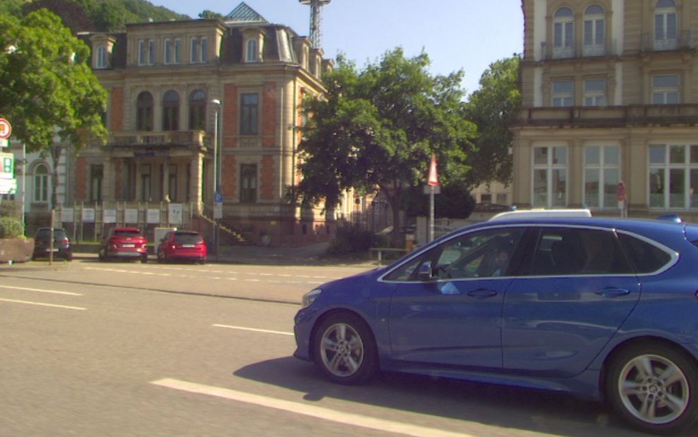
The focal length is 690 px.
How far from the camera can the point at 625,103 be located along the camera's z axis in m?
38.0

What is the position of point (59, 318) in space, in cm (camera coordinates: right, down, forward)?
(-438, 146, 1043)

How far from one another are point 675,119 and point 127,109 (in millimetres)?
31481

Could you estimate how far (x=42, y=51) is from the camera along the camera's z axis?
22215 mm

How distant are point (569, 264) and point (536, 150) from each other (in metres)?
33.4

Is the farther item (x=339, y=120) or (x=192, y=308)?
(x=339, y=120)

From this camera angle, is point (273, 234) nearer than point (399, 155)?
No

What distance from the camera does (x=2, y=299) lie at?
12909mm

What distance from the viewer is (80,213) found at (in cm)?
4452

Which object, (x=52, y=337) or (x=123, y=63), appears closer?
(x=52, y=337)

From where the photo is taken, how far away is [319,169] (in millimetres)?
32671

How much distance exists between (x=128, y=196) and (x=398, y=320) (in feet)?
131

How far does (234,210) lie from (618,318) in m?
38.2

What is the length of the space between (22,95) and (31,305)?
12631mm

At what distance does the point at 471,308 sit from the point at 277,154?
36.6 metres

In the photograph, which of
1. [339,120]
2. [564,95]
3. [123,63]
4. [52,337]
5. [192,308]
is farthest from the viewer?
[123,63]

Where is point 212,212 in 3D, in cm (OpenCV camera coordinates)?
(-830, -36, 4197)

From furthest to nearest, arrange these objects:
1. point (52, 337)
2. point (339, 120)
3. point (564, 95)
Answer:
point (564, 95) → point (339, 120) → point (52, 337)

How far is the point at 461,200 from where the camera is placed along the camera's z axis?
2628 inches

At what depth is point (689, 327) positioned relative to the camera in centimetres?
488

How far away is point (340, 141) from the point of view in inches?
1356

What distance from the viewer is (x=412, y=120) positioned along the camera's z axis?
1326 inches

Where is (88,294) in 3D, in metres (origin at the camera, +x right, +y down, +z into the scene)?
(-5.47, 1.51, 14.43)
